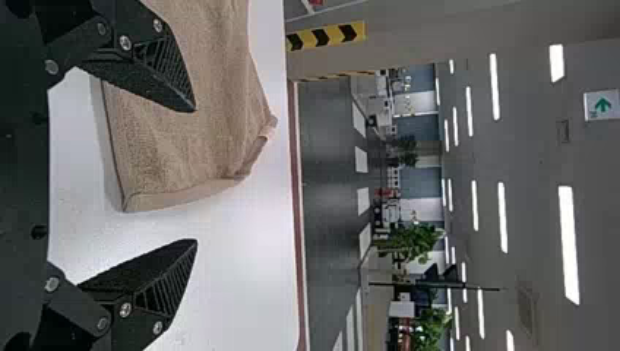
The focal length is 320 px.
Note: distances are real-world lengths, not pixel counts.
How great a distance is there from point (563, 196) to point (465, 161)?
4.411 meters

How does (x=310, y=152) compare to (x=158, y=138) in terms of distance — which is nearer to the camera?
(x=158, y=138)

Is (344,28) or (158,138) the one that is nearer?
(158,138)

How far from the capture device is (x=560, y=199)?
349.3 cm

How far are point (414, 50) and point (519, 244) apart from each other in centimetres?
410.6

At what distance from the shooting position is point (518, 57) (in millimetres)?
4601

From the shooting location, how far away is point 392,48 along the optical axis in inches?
92.65

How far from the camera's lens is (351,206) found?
19.407ft

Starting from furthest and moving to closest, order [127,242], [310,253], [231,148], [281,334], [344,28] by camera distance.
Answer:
[310,253]
[344,28]
[281,334]
[231,148]
[127,242]

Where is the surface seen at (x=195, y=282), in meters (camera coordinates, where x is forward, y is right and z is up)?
(0.331, -0.125, -0.114)

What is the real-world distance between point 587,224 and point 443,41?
7.858 ft

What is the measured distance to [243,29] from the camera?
0.402 meters

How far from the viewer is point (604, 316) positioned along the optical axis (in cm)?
288.6

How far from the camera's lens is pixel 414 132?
8.836 meters

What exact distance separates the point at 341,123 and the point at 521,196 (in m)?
3.018

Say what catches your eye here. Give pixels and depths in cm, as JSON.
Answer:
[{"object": "towel", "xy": [176, 138], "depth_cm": 29.8}]

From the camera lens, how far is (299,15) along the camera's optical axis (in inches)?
85.21

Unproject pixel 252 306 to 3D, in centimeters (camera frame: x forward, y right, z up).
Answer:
(43.9, -8.7, -18.3)
